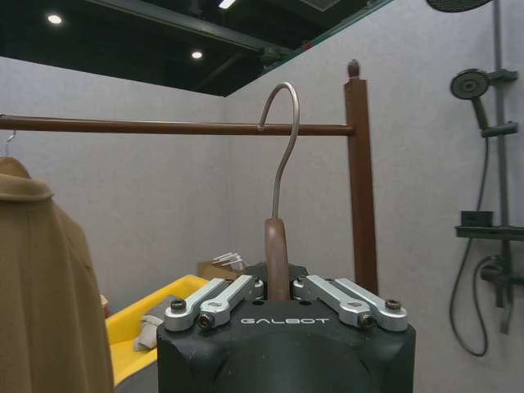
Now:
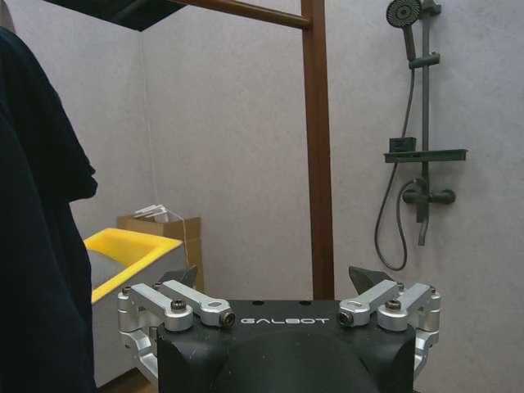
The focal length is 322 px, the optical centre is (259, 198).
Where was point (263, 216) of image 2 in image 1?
[330, 275]
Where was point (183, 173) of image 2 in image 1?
[257, 225]
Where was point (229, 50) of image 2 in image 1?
[300, 114]
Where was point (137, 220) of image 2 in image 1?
[214, 267]
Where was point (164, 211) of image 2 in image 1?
[239, 260]
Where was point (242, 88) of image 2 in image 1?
[312, 149]
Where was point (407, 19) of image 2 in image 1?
[474, 91]
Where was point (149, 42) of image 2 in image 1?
[231, 106]
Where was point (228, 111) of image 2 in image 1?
[298, 170]
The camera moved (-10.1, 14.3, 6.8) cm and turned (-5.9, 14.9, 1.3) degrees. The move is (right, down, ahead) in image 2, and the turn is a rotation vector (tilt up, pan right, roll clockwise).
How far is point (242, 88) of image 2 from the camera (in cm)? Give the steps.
Same point in image 1: (312, 149)
Lens distortion: small
Without the rotation = (312, 149) rotated by (5.9, -14.9, -1.3) degrees = (226, 115)
Parallax in y = 115 − 88 = 27 px
Pixels from centre = 115 − 198 = -83 px
Depth = (focal length × move down − pixels from centre × move ahead) / parallax = (322 × 14.3 − (-83) × 6.8) / 27 = (4604.6 − (-564.4)) / 27 = 5169 / 27 = 191.4 cm
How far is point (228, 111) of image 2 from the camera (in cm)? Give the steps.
Same point in image 1: (298, 170)
Lens distortion: small
Without the rotation = (298, 170) rotated by (5.9, -14.9, -1.3) degrees = (213, 136)
Parallax in y = 136 − 111 = 25 px
Pixels from centre = 136 − 198 = -62 px
Depth = (focal length × move down − pixels from centre × move ahead) / parallax = (322 × 14.3 − (-62) × 6.8) / 25 = (4604.6 − (-421.6)) / 25 = 5026.2 / 25 = 201.0 cm
